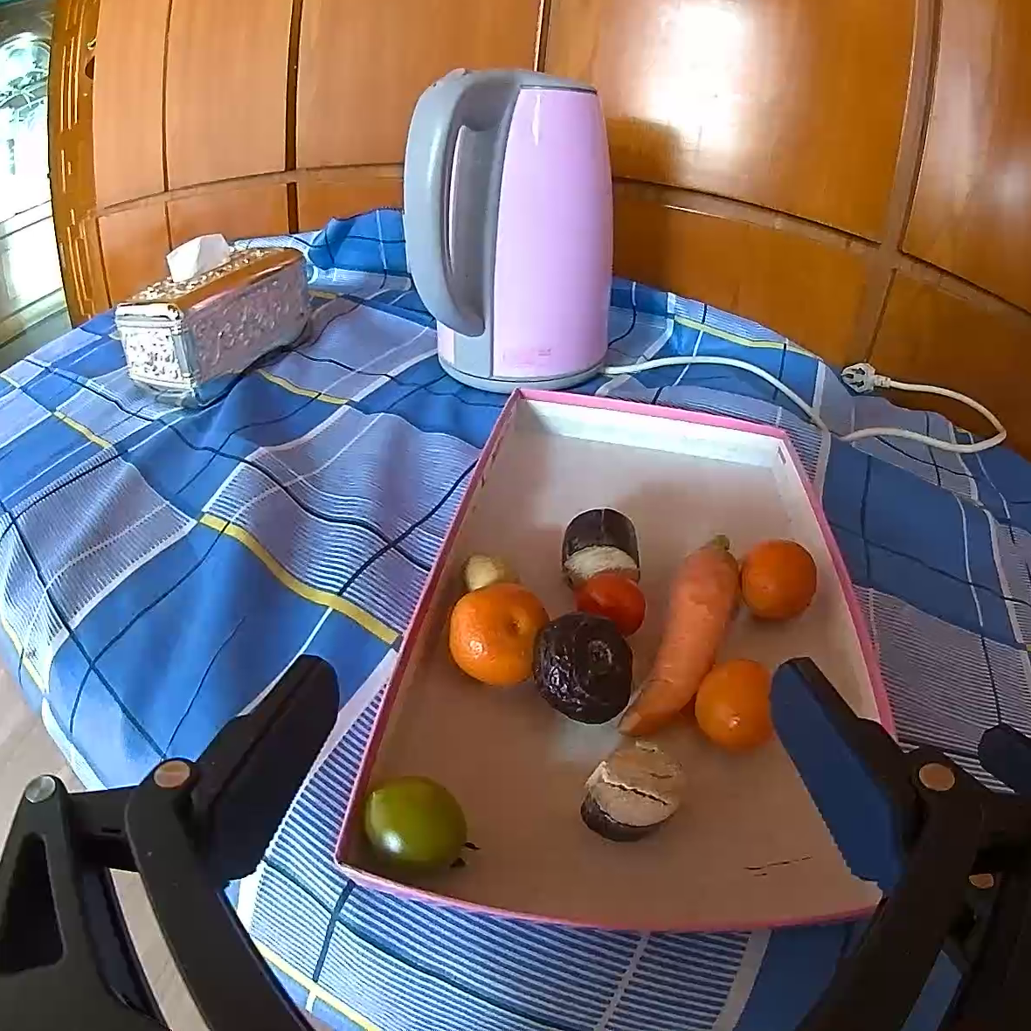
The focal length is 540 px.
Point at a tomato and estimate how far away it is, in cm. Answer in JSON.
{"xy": [608, 595], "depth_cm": 22.0}
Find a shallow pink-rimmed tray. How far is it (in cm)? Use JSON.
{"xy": [749, 855], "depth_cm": 15.3}
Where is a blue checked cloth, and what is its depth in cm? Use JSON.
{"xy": [152, 559], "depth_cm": 24.0}
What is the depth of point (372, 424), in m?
0.36
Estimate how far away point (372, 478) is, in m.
0.30
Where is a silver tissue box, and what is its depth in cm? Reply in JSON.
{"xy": [190, 335], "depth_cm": 34.3}
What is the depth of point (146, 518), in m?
0.27
